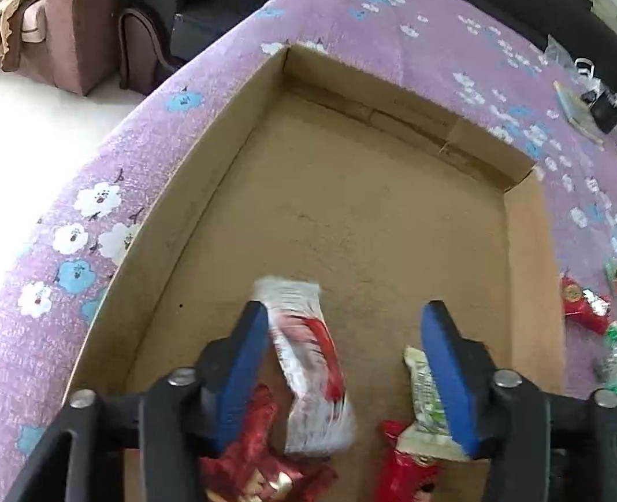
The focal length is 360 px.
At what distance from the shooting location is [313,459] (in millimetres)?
127

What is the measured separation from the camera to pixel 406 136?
0.763 feet

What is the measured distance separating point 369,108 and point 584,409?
0.704ft

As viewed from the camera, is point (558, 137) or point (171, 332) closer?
point (171, 332)

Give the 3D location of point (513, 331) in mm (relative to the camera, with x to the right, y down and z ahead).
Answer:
(122, 51, 186)

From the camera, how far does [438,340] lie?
0.097 meters

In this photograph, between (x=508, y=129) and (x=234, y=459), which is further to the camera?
(x=508, y=129)

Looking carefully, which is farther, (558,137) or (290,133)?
(558,137)

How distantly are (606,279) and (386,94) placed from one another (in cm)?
26.1

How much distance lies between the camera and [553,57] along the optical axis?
2.816 ft

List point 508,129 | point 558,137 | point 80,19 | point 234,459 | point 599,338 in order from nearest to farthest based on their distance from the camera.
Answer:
point 234,459 → point 599,338 → point 508,129 → point 558,137 → point 80,19

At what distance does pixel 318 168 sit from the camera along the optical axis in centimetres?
20.5

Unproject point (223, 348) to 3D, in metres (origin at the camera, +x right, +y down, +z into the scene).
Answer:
(-0.023, 0.026, 0.091)

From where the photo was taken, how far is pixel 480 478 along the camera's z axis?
14.1 cm

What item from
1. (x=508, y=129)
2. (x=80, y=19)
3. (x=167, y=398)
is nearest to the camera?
(x=167, y=398)

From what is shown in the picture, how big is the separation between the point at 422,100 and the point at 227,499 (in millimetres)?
237

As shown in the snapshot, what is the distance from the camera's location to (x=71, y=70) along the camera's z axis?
928 mm

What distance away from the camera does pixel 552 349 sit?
0.507ft

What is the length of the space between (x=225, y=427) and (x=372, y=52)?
31.2 cm

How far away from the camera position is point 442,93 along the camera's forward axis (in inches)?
11.31

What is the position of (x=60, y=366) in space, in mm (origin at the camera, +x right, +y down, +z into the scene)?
(-103, 49, 115)

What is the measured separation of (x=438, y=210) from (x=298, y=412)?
0.508ft

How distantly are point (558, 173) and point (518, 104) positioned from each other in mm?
105
